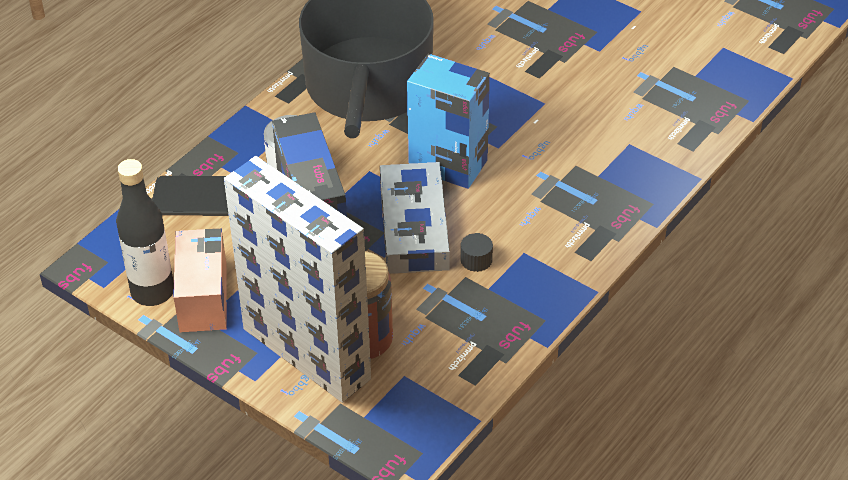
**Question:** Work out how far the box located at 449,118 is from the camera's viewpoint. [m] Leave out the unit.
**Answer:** 2.38

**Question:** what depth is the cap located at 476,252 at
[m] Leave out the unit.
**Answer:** 2.33

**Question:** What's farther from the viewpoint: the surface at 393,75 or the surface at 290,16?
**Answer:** surface at 290,16

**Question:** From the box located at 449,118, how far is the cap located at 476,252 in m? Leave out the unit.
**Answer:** 0.19

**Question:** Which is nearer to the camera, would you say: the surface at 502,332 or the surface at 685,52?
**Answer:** surface at 502,332

